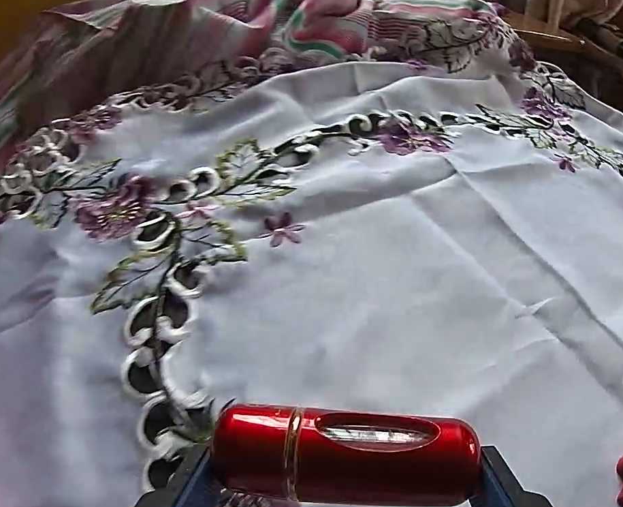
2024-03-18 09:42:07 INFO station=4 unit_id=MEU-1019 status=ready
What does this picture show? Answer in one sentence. A shiny red cylinder with an oval window sits between two dark gripper fingers above a white cloth embroidered with purple flowers and green leaves, with a pink striped fabric behind.
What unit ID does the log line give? The unit ID is MEU-1019.
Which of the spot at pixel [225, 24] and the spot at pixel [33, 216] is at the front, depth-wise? the spot at pixel [33, 216]
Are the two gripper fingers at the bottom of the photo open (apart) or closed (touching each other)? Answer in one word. Open
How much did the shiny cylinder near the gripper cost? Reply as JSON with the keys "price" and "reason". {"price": null, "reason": "The price can't be told from the photo."}
